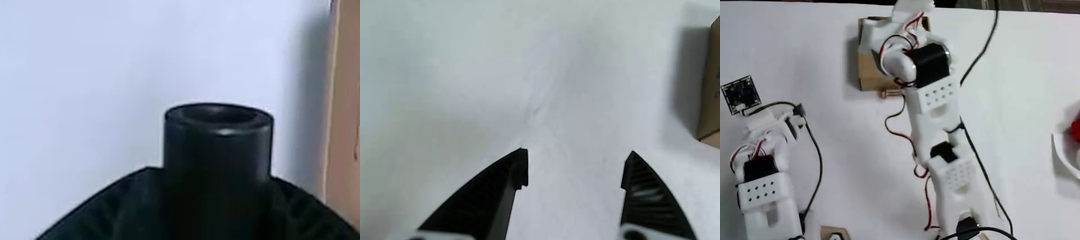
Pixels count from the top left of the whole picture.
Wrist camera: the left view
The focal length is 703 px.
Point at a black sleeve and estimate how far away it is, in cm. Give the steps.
Location: (214, 237)
Edge pixels: (165, 215), (268, 218)
Span in pixels = sqrt((268 - 165)^2 + (218 - 215)^2) = 103 px
Actual span: about 1.9 cm
Distance = focal length * actual span / span in pixels = 703 * 1.9 / 103 = 13.0 cm
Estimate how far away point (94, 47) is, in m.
0.45
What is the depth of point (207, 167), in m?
0.13
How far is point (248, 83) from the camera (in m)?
0.39
